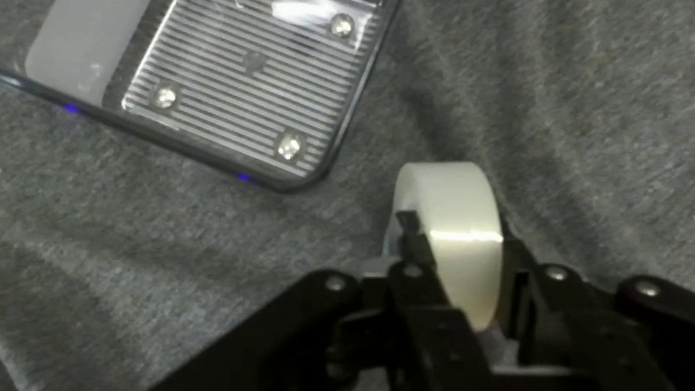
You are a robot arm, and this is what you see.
Is the point at [62, 33] or is the sellotape the farther one from the camera? It may not be in the frame, in which case answer 'skip'.
=> point at [62, 33]
